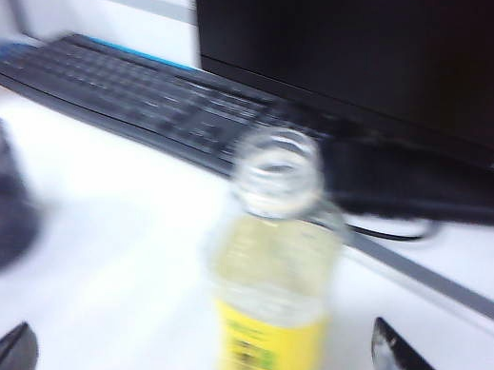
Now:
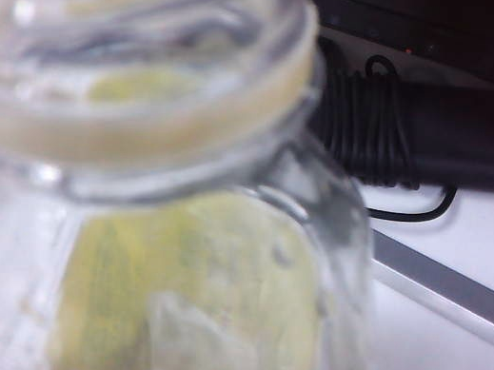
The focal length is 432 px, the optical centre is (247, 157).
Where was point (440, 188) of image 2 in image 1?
[428, 220]
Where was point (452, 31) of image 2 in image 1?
[423, 128]
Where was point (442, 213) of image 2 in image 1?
[429, 237]
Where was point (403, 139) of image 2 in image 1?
[401, 188]
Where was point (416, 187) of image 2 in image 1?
[412, 220]
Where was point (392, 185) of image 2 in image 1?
[395, 218]
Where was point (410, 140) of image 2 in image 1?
[406, 189]
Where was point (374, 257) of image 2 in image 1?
[383, 263]
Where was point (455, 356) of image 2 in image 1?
[431, 321]
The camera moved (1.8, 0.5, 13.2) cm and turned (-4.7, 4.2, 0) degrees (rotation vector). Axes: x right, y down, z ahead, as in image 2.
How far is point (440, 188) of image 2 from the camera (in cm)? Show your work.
In image 1: (428, 220)
Lens distortion: small
Corrected for the turn = (428, 220) rotated by (4.7, -4.2, 0) degrees = (390, 183)
Shift in x = 390 - 440 = -50 px
Pixels from centre = 390 - 247 = 143 px
Depth = (focal length * move right - pixels from centre * move ahead) / shift = (432 * 1.8 - 143 * 13.2) / (-50) = (777.6 - 1887.6) / (-50) = -1110 / (-50) = 22.2 cm
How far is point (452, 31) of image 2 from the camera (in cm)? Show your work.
In image 1: (423, 128)
Lens distortion: small
Corrected for the turn = (423, 128) rotated by (4.7, -4.2, 0) degrees = (388, 93)
Shift in x = 388 - 452 = -64 px
Pixels from centre = 388 - 247 = 141 px
Depth = (focal length * move right - pixels from centre * move ahead) / shift = (432 * 1.8 - 141 * 13.2) / (-64) = (777.6 - 1861.2) / (-64) = -1083.6 / (-64) = 16.9 cm
